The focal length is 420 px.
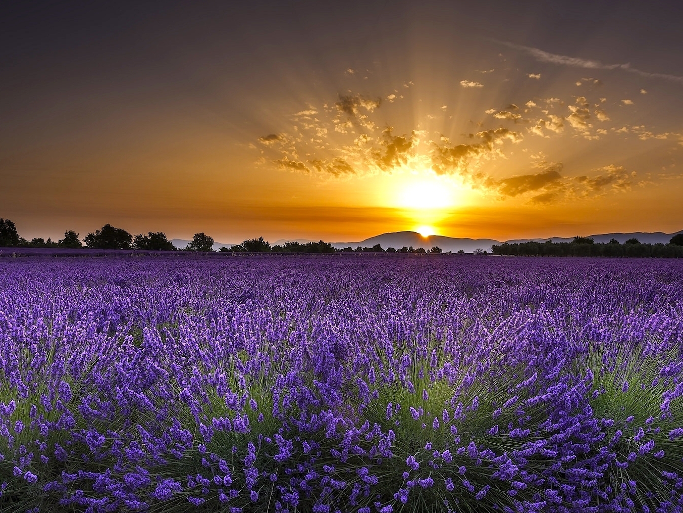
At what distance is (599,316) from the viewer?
12.2 ft

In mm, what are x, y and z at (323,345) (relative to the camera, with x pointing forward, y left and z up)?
(2615, 90, -558)

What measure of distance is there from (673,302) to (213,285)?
7.47 meters

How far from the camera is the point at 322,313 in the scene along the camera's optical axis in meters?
4.38

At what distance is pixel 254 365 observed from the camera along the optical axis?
8.33 feet

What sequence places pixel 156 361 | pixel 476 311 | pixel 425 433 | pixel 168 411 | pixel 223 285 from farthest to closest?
pixel 223 285
pixel 476 311
pixel 156 361
pixel 168 411
pixel 425 433

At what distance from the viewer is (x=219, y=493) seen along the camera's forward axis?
1906 millimetres

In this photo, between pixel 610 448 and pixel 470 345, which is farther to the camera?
pixel 470 345

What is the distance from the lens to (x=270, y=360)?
2.71 meters

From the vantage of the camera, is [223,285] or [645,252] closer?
[223,285]

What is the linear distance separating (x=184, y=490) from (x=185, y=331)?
4.04 feet

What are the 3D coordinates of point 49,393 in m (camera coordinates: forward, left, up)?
(2.52, 1.58, -0.76)

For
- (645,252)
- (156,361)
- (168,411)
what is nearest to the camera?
(168,411)

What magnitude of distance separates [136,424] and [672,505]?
266 centimetres

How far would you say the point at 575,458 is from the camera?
1.97m

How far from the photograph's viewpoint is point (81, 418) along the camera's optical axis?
8.35 ft

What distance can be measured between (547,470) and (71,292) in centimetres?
726

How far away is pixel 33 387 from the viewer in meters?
2.63

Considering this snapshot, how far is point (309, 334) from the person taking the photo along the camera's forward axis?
138 inches

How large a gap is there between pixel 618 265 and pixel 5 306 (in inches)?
658

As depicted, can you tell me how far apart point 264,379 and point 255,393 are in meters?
0.26

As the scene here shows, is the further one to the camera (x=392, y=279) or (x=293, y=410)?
(x=392, y=279)

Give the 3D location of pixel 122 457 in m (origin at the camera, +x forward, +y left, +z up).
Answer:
(2.32, 1.10, -1.04)
